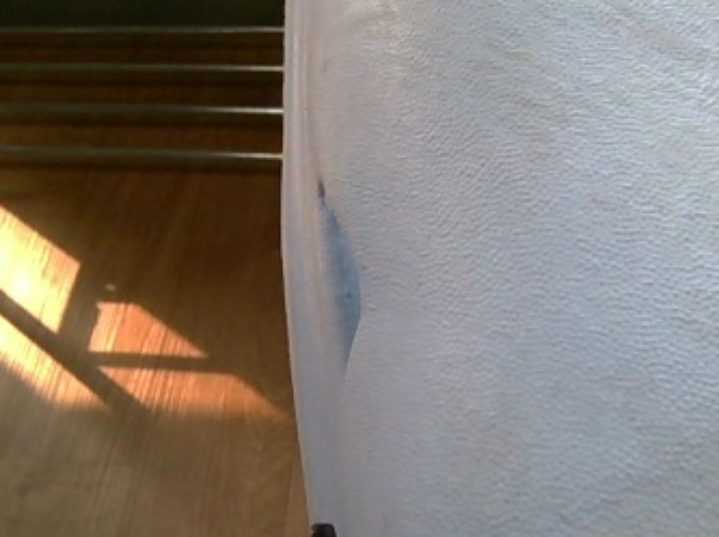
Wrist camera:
Looking through the camera, pixel <545, 208> is about 8.0 centimetres away.
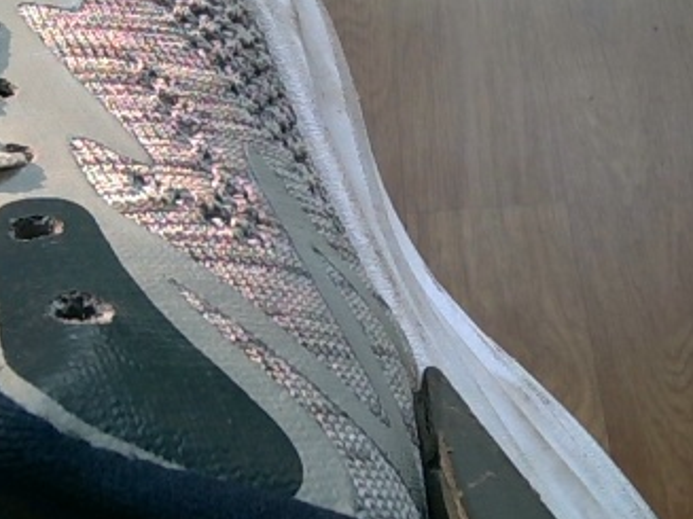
Looking through the camera, pixel <217, 460> is about 6.3 centimetres away.
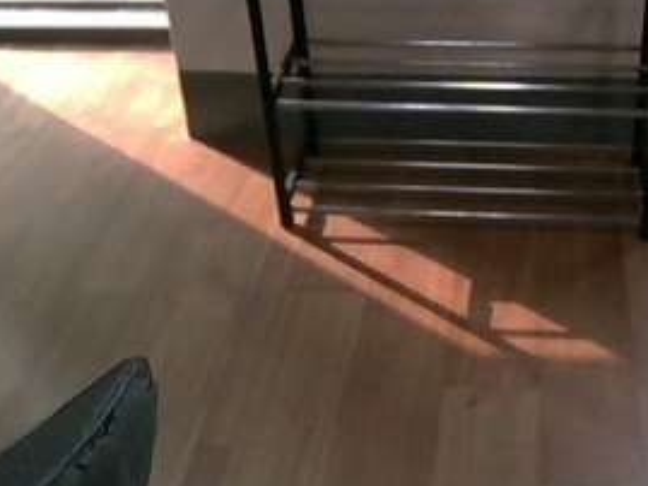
Looking through the camera, pixel <311, 224> is about 121.0 centimetres away.
